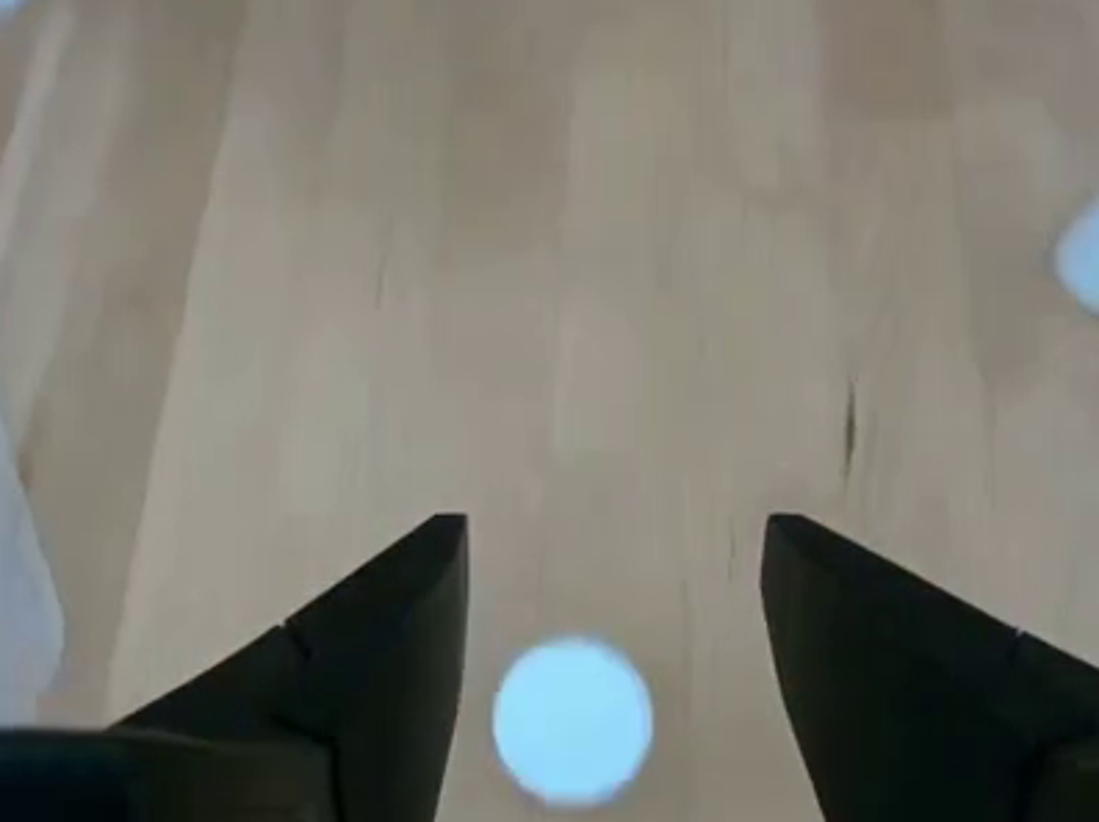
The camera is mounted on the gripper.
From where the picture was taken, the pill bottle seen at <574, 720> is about 20 centimetres away.
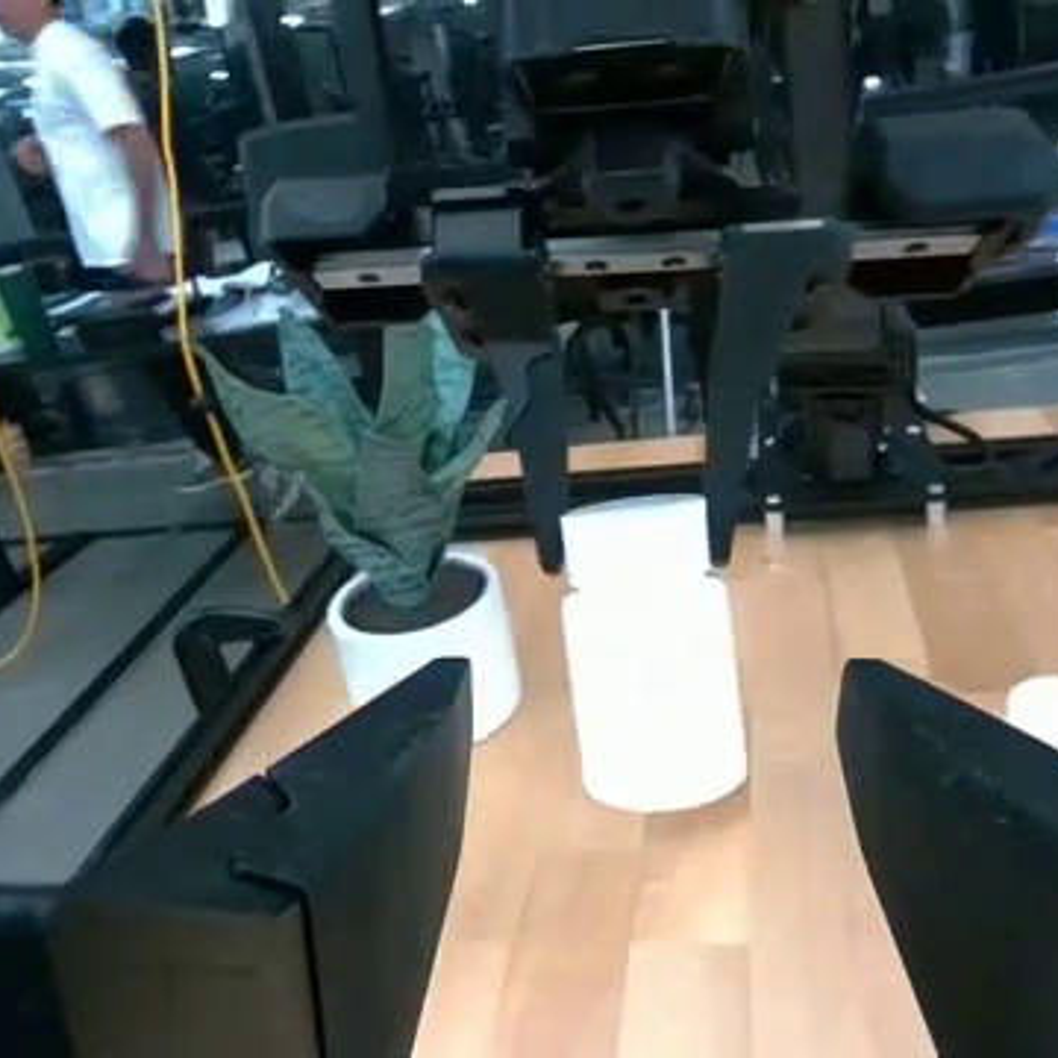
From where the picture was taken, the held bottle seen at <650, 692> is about 22 centimetres away.
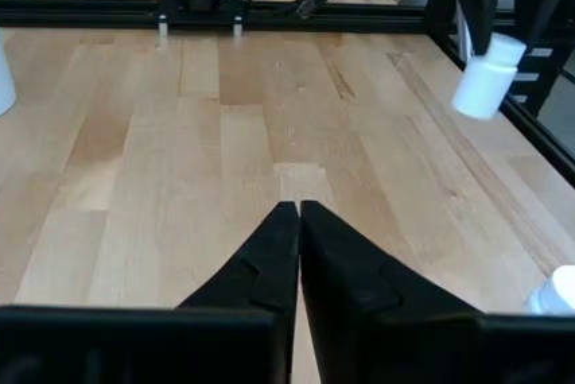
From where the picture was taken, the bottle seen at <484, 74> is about 38 centimetres away.
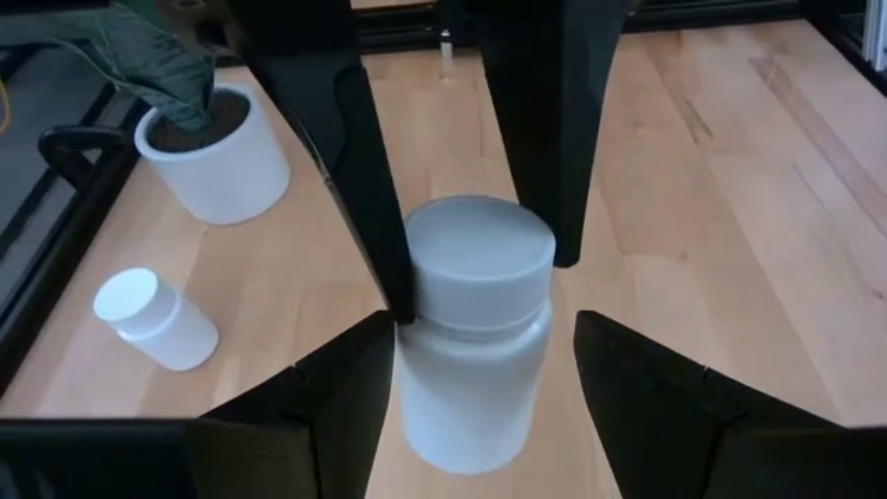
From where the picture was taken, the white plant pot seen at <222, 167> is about 33 centimetres away.
